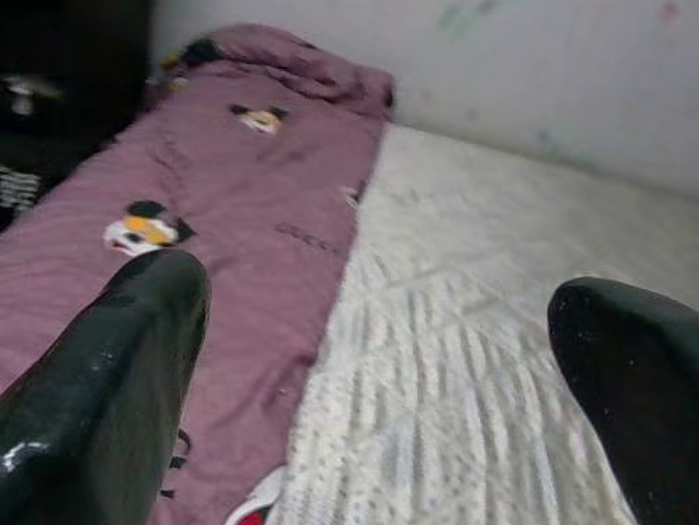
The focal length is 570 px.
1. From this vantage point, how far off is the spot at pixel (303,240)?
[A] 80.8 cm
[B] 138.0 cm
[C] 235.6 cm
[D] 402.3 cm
A
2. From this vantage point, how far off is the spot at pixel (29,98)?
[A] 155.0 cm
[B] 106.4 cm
B
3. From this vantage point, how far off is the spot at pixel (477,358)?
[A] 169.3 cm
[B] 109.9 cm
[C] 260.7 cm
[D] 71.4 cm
D
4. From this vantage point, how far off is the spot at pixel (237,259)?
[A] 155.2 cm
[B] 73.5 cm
B
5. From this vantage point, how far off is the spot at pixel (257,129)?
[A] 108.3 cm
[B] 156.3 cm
A
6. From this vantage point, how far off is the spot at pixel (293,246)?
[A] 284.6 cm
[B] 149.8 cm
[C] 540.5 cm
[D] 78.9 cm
D
